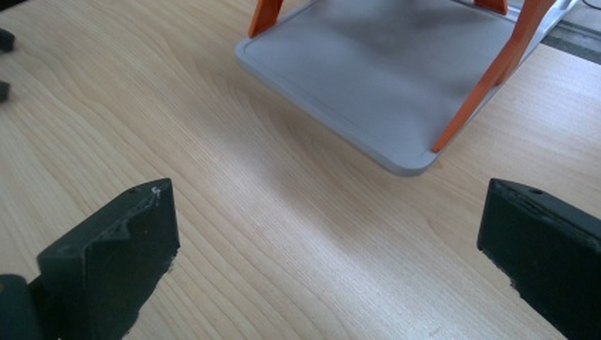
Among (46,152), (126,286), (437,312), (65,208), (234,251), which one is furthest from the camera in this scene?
(46,152)

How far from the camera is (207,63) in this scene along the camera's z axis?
34.6 cm

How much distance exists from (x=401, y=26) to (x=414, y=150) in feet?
0.575

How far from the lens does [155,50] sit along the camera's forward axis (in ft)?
1.192

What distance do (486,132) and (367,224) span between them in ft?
0.474

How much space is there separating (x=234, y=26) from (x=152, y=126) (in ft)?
0.563

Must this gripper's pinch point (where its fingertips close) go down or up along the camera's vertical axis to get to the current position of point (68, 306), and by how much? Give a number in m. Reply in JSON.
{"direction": "down", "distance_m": 0.018}

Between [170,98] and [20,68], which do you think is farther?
[20,68]

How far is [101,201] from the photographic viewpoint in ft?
0.841

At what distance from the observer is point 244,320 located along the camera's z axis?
0.667 ft

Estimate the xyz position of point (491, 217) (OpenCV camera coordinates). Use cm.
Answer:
(5.2, 1.3, 8.4)

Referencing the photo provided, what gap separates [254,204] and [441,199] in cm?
14.8

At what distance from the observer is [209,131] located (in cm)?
29.2

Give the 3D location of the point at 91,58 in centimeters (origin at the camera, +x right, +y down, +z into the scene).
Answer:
(-24.6, -13.1, 36.1)

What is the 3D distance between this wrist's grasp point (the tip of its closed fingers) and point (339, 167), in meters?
0.152

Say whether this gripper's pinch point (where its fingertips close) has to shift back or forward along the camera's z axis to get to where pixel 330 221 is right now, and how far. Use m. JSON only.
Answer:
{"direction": "forward", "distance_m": 0.124}

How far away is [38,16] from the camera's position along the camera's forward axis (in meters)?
0.416

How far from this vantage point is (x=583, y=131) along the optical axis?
0.892 ft

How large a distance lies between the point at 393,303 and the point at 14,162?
1.149 feet

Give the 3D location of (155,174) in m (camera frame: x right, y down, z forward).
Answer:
(-0.127, 0.005, 0.269)

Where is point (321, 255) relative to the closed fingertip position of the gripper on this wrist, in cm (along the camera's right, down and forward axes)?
(0.6, 5.6, 11.1)

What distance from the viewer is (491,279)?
0.209 meters

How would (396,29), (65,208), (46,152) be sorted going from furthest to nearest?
(396,29)
(46,152)
(65,208)

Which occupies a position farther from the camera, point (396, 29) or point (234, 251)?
point (396, 29)

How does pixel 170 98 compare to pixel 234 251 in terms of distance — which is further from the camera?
pixel 170 98

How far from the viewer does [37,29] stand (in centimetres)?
40.0

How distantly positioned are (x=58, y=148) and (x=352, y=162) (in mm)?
277
